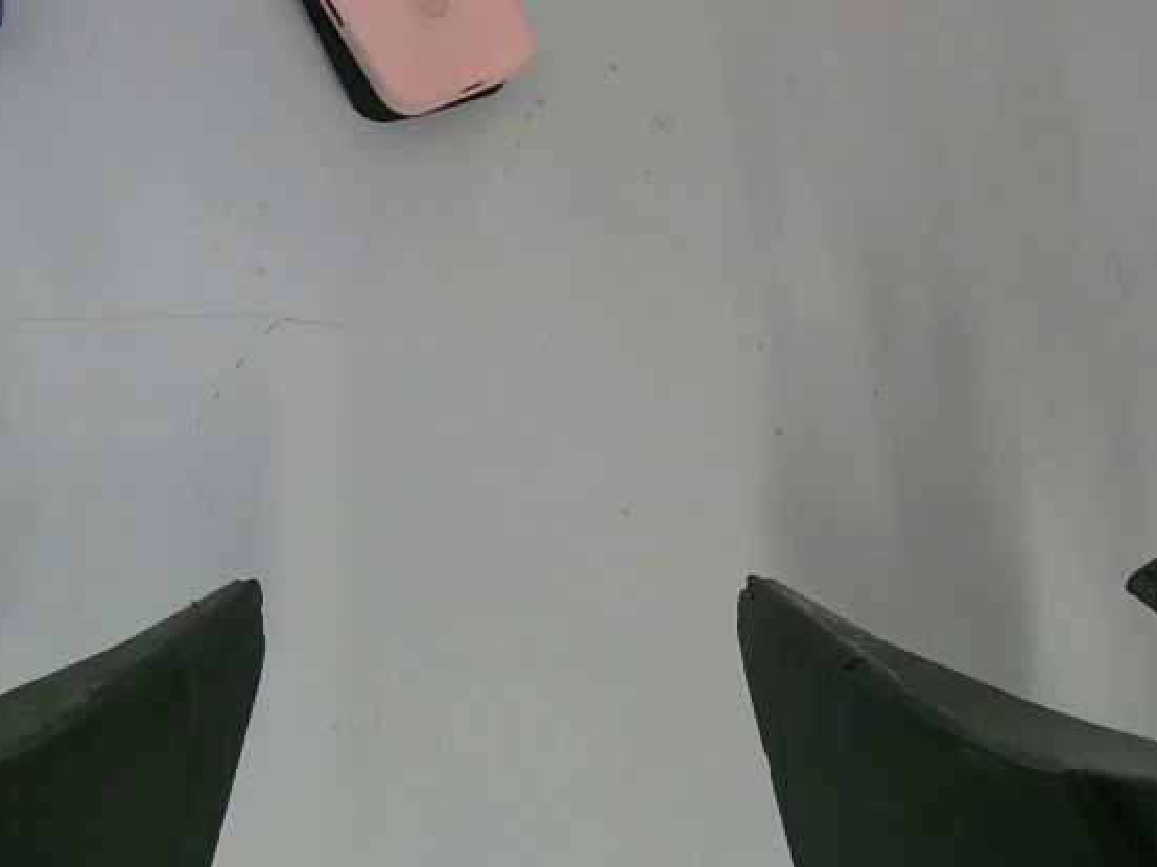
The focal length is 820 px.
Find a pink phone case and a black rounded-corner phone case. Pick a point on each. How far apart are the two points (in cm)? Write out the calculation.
Pink phone case: at (427, 53), depth ≈ 33.5 cm
Black rounded-corner phone case: at (343, 61), depth ≈ 33.7 cm
Offset in the image plane ≈ 3.5 cm
Depth offset = 33.7 - 33.5 = 0.2 cm
Straight-line distance = √(offset in the image plane² + depth offset²) = √(3.5² + 0.2²) = 3.5 cm
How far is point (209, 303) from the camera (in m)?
0.309
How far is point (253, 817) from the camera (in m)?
0.278
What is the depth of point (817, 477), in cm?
37.9
